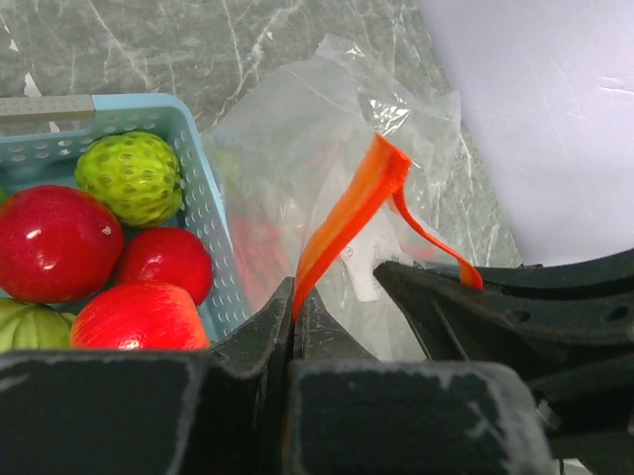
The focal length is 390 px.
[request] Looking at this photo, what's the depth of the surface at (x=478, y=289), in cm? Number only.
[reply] 17.3
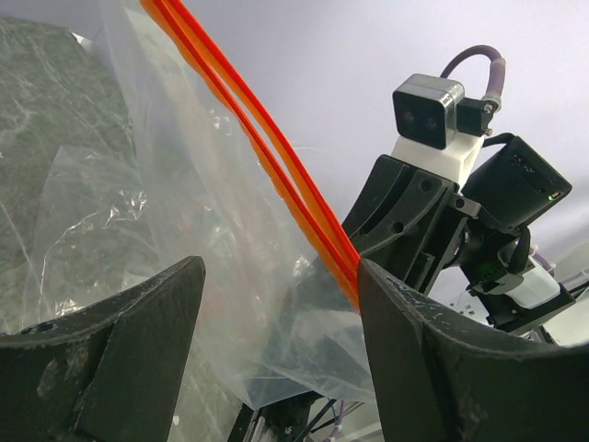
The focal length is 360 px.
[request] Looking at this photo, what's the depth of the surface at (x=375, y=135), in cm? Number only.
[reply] 71.1
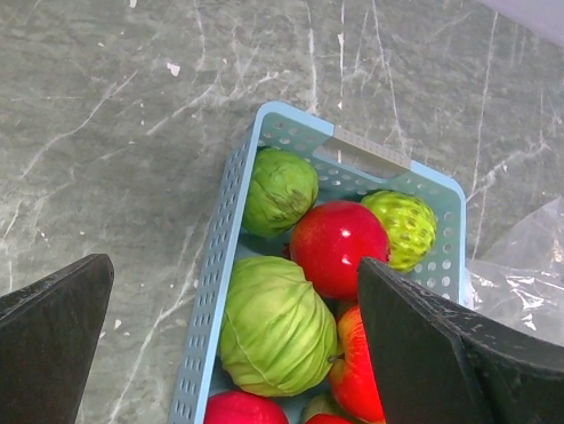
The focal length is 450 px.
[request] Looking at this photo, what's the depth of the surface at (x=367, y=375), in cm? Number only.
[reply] 28.0
